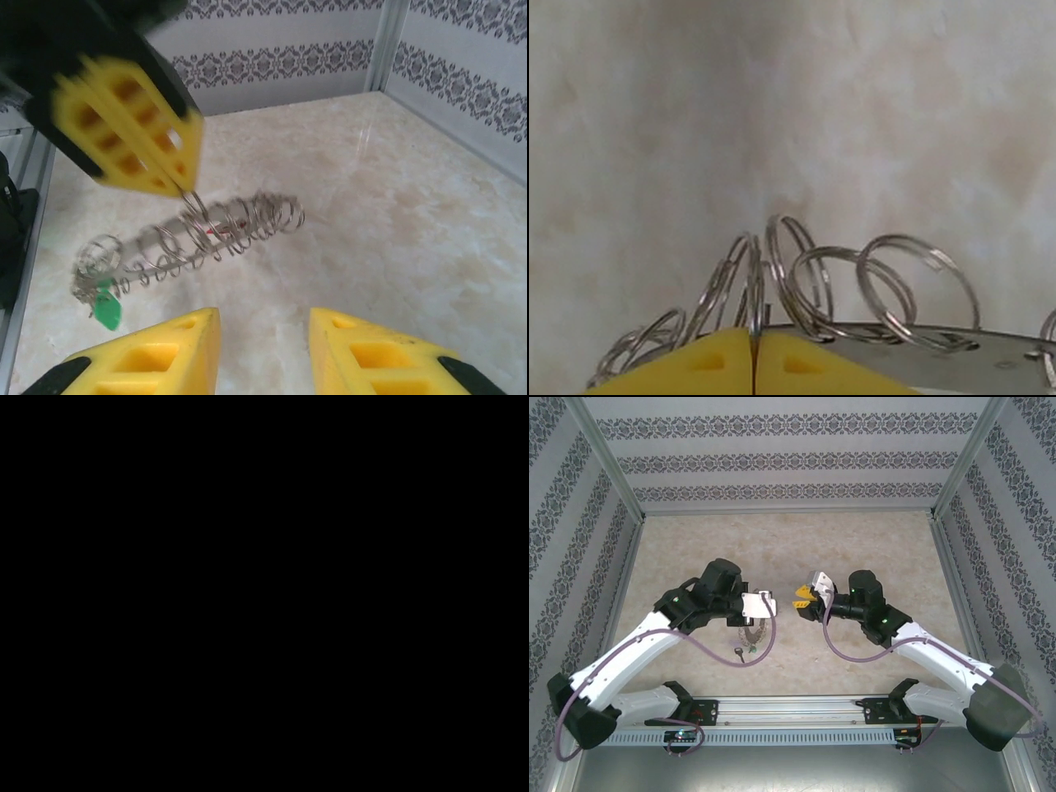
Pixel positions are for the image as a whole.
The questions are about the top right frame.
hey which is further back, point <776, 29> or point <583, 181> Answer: point <583, 181>
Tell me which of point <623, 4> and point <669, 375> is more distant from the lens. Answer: point <623, 4>
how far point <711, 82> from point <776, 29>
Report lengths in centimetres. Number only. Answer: 5
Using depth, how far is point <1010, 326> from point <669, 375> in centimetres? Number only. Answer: 24
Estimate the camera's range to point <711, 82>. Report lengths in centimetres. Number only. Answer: 36
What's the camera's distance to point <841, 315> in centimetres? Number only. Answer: 32
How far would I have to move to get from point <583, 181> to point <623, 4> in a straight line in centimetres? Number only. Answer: 12
